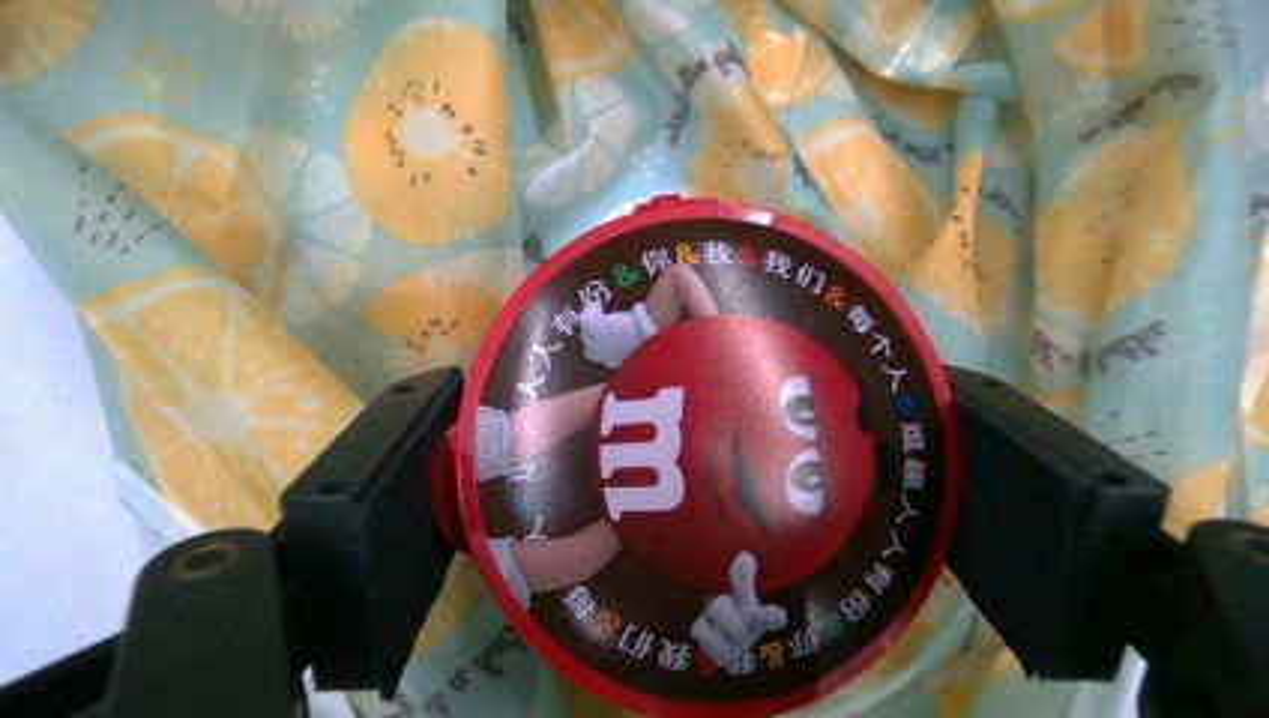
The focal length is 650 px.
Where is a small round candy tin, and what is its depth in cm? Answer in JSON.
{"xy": [704, 456], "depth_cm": 7.9}
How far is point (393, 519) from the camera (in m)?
0.07
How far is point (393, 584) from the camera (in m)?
0.07
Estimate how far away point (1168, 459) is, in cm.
12.3
